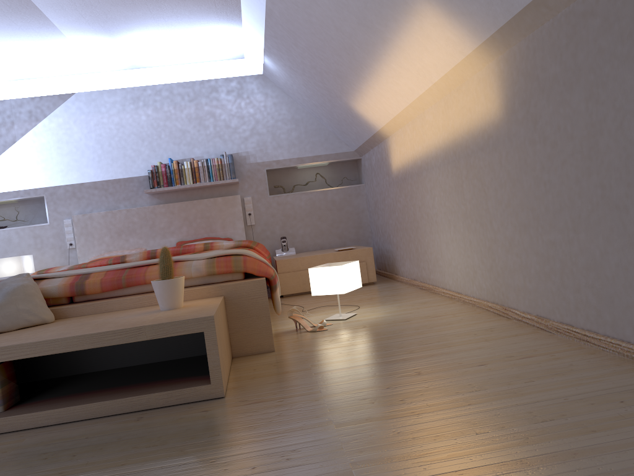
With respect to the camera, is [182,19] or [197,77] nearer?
[182,19]

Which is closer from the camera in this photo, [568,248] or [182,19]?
[568,248]

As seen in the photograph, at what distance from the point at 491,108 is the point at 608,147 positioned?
0.88 meters

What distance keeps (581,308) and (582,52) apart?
95 cm

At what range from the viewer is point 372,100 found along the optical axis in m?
4.13

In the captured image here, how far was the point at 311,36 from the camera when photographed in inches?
152

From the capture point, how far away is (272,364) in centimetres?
243

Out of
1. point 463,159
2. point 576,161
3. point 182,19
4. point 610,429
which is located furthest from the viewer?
point 182,19

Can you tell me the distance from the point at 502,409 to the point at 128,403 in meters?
1.28

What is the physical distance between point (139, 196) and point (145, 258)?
1.30m

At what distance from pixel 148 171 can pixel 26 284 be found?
2.97 metres

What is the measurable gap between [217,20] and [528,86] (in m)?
3.08

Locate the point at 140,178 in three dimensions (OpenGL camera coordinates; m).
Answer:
(-1.78, 0.60, -5.54)

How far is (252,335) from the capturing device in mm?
2665

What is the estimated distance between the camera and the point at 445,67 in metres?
2.94

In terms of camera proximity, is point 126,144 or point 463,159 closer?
point 463,159

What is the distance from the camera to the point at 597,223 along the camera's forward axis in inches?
77.0

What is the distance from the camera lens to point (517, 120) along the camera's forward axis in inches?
95.5

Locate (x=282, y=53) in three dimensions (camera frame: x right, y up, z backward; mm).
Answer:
(-291, 1559, -4647)

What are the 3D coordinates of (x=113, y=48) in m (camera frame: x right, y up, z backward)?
(-1.81, 1.69, -4.90)

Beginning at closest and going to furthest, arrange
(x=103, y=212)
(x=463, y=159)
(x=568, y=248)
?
(x=568, y=248) < (x=463, y=159) < (x=103, y=212)

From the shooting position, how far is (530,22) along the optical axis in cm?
217

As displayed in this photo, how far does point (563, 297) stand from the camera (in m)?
2.24
